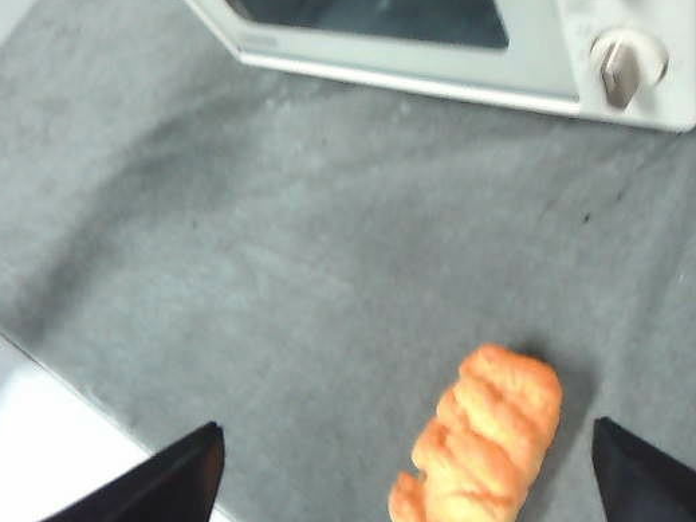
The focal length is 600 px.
Measured left/right from the fingertips, the bread seen at (x=479, y=451) sits 3.3 cm right.
Moving straight along its axis, the tool tip reaches the level of the bread seen at (x=479, y=451) after 13.2 cm.
In the gripper frame, the vertical correction needed to align with the bread seen at (x=479, y=451) is 9.8 cm down.
